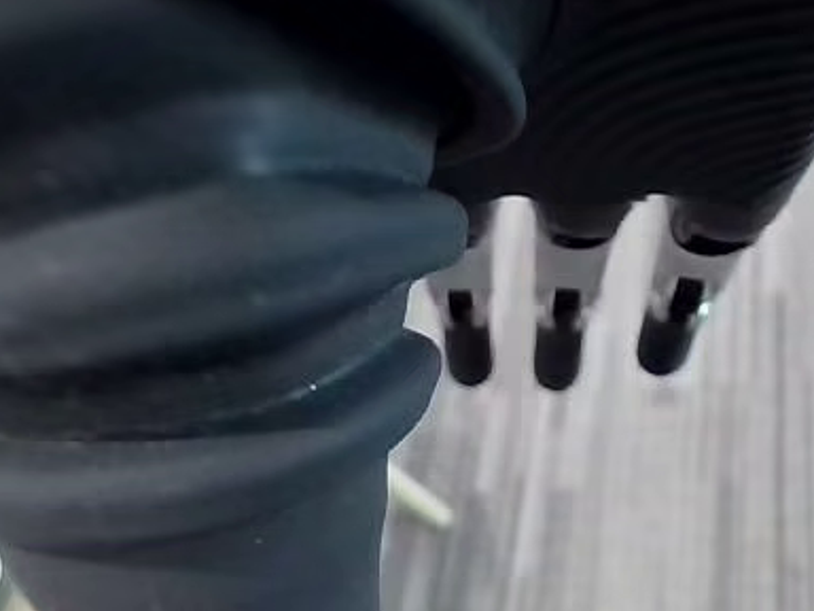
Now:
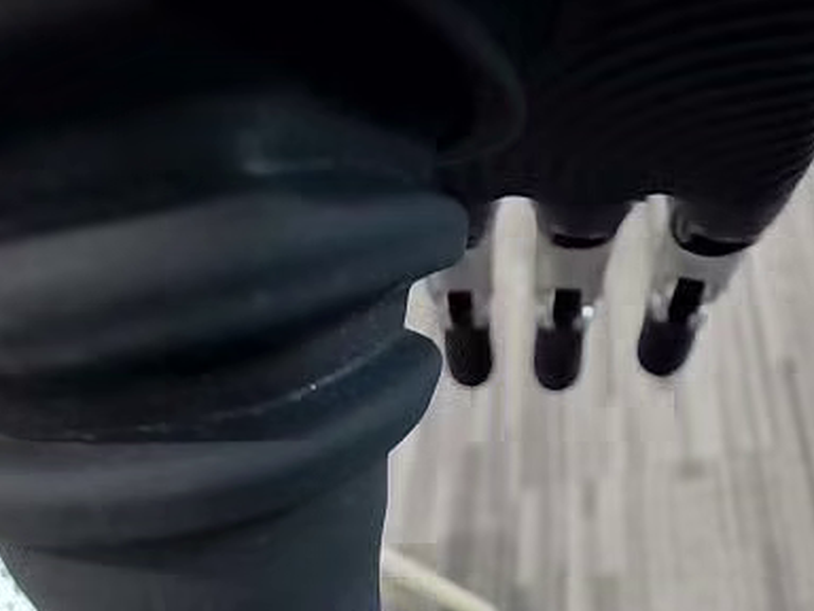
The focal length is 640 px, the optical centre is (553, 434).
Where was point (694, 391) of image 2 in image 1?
hidden
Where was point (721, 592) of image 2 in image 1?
[671, 521]
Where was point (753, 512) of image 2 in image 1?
[715, 447]
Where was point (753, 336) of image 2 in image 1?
[746, 268]
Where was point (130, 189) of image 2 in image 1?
on the gripper
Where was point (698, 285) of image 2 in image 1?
on the gripper
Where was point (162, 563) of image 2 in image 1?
on the gripper
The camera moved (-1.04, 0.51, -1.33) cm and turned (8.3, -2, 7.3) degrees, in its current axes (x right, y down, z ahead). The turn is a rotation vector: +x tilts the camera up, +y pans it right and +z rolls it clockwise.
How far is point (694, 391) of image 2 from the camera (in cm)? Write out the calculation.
In image 1: hidden, so can't triangulate
Estimated depth ~ 77.3 cm
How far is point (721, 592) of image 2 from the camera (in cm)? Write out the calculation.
In image 1: (671, 521)
Lens distortion: small
Corrected for the turn = (671, 521) rotated by (-8.3, 2, -7.3) degrees = (715, 601)
Disparity in y = 601 - 592 = 9 px, too small to triangulate
Estimated depth ~ 64.2 cm
